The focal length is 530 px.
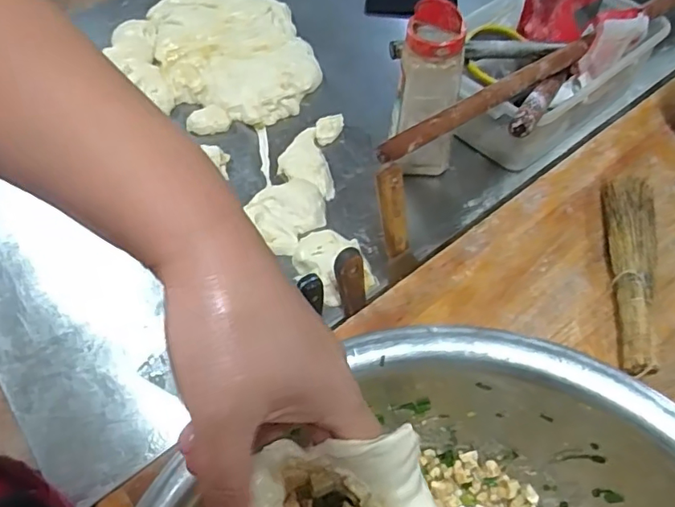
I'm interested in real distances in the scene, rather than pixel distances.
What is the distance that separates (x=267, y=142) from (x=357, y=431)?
606mm

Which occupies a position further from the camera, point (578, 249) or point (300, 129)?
point (300, 129)

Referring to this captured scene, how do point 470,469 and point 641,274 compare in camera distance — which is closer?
point 470,469

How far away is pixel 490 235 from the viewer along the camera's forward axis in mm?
653

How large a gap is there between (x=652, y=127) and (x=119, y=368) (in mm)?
779

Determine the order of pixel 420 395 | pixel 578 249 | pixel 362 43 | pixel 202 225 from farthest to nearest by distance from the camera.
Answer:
1. pixel 362 43
2. pixel 578 249
3. pixel 420 395
4. pixel 202 225

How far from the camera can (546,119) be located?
2.135ft

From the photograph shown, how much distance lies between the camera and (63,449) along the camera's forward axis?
543 mm

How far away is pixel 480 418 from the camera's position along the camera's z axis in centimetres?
46.3

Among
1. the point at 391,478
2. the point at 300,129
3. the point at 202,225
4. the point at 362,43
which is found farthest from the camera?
the point at 362,43

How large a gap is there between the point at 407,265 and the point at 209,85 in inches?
17.09

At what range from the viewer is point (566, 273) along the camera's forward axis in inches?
24.57

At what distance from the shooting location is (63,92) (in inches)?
8.03

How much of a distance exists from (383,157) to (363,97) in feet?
0.92

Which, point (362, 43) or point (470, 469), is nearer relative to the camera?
point (470, 469)

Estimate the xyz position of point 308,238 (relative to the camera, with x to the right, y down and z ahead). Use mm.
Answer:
(-37, -19, 673)

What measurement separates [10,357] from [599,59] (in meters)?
0.80

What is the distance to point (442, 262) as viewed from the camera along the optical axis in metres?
0.63

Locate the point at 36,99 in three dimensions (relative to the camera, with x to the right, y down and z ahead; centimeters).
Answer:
(-11.5, -5.9, 20.3)

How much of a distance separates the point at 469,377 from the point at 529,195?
1.143 ft

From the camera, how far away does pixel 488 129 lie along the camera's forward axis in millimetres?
742

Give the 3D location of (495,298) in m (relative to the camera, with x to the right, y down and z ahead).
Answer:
(0.180, 0.051, 0.604)

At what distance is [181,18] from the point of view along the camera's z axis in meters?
0.94
